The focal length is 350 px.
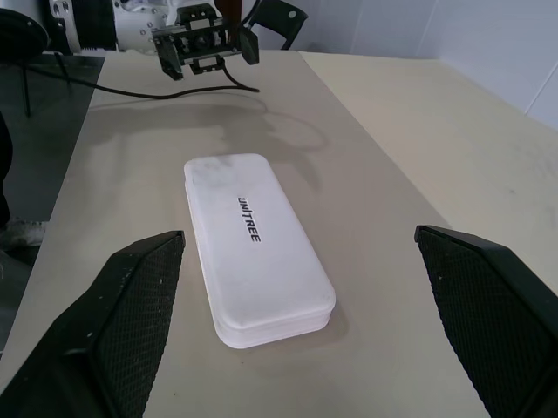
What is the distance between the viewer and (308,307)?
9.43 inches

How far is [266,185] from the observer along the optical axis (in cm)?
33.4

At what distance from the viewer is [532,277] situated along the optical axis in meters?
0.067

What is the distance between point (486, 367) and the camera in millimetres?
70

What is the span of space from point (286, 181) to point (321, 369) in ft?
0.687

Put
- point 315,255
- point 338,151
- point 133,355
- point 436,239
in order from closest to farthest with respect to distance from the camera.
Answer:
point 133,355 → point 436,239 → point 315,255 → point 338,151

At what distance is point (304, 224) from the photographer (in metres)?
0.339

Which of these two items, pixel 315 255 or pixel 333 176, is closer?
pixel 315 255

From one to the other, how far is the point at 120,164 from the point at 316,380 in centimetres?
29.4

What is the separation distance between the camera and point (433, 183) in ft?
1.376

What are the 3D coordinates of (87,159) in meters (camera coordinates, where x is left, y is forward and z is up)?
(0.204, 0.373, 0.054)

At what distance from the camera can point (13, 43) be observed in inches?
13.34

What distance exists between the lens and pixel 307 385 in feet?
0.711

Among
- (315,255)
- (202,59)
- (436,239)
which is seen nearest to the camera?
(436,239)

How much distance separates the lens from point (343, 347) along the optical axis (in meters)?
0.238

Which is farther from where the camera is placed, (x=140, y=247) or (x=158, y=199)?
(x=158, y=199)

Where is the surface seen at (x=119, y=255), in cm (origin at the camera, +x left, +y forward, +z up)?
(3.4, 7.5, -1.0)

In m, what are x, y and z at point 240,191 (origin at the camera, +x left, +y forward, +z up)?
(0.032, 0.326, 0.017)

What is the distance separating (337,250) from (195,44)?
24.0 centimetres

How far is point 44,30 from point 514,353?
447 millimetres

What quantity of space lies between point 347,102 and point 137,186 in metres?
0.380

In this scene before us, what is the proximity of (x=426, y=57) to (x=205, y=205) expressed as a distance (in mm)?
847

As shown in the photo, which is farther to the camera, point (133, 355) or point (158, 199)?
point (158, 199)
